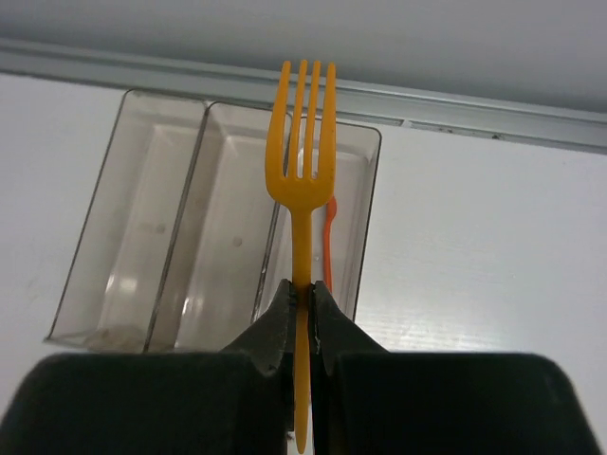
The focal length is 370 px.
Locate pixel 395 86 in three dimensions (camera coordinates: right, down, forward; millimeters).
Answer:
(95, -157, 407)

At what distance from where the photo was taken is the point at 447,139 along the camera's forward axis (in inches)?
15.24

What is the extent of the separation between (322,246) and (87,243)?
0.207 metres

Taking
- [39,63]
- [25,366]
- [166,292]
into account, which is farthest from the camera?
[39,63]

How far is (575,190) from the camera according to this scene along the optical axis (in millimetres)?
378

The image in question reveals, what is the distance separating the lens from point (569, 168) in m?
0.383

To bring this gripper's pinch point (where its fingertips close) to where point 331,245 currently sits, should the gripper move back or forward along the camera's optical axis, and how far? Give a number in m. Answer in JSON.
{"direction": "forward", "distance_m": 0.212}

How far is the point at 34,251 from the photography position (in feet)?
1.198

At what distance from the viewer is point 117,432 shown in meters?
0.030

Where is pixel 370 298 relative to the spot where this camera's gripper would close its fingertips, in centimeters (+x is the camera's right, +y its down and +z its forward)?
(6.1, 4.1, 20.5)

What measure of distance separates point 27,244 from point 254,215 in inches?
9.00

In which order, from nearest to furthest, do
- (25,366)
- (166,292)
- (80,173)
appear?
(166,292) → (25,366) → (80,173)

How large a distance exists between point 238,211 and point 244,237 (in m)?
0.027

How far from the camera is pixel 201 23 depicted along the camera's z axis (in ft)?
1.197

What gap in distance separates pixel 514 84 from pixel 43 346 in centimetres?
53.3

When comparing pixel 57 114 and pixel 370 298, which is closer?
pixel 370 298

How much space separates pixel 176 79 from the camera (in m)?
0.410

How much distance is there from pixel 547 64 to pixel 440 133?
0.112m

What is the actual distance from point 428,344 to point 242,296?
17.9 cm

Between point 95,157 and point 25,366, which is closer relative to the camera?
point 25,366

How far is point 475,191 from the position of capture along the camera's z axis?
0.376 m

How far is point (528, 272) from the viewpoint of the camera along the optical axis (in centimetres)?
35.9

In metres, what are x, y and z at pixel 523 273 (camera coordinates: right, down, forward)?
(0.208, 0.042, 0.359)

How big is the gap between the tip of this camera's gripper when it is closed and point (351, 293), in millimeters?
208

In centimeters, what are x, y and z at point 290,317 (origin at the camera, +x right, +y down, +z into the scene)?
(-0.5, 2.4, 10.3)

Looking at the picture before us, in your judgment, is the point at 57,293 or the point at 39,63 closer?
the point at 57,293

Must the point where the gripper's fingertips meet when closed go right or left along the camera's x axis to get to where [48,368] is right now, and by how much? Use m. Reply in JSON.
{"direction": "left", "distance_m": 0.022}
